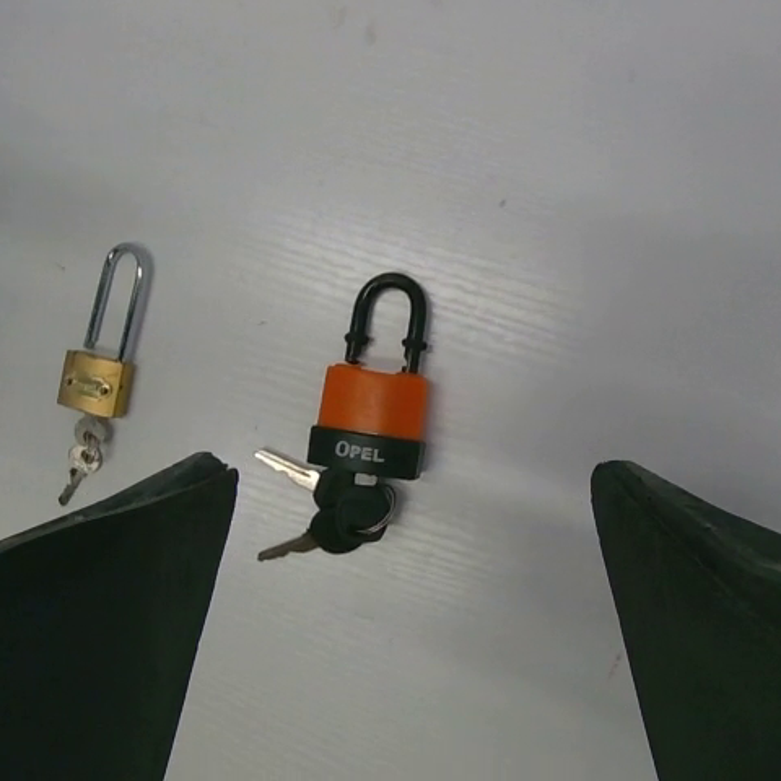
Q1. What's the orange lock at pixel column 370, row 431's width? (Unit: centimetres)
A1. About 3.9 cm.

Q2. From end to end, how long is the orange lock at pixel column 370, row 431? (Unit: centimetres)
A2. About 8.4 cm.

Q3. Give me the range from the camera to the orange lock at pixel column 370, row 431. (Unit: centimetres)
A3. About 25.6 cm.

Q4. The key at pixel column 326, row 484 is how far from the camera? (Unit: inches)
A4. About 10.9 in.

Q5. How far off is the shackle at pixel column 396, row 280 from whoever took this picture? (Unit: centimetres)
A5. About 27.1 cm.

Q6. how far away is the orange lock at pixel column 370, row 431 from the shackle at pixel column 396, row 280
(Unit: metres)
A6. About 0.065 m.

